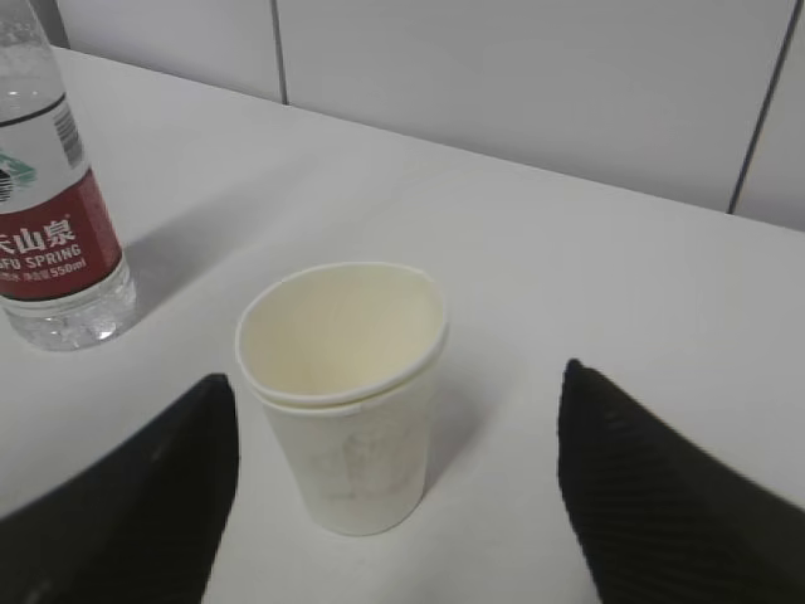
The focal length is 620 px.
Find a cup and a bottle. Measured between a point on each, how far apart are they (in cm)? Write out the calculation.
Cup: at (340, 345), depth ≈ 25.7 cm
Bottle: at (68, 296), depth ≈ 31.4 cm
Offset across the image ≈ 14.4 cm
Depth offset = 31.4 - 25.7 = 5.7 cm
Total distance = √(offset across the image² + depth offset²) = √(14.4² + 5.7²) = 15.5 cm
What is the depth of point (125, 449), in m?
0.09
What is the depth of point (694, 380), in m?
0.31
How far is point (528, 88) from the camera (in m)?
0.48
